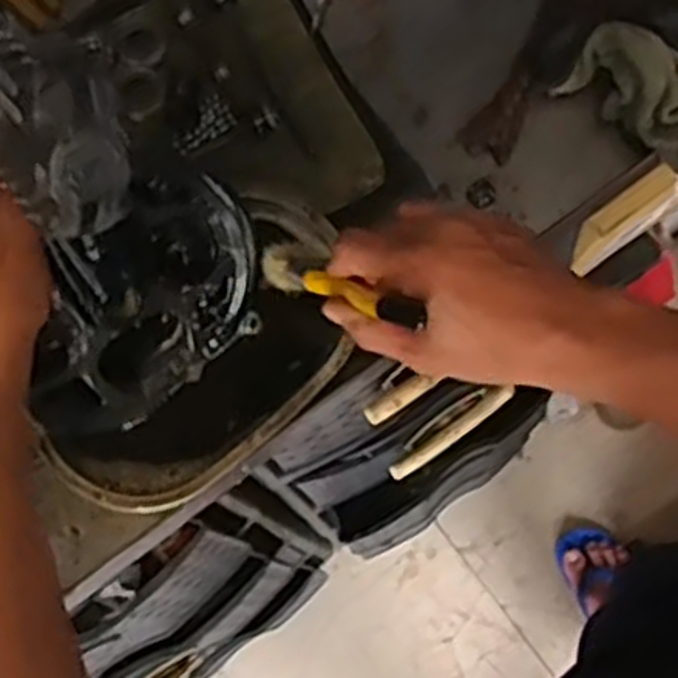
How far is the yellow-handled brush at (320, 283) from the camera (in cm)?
53.7
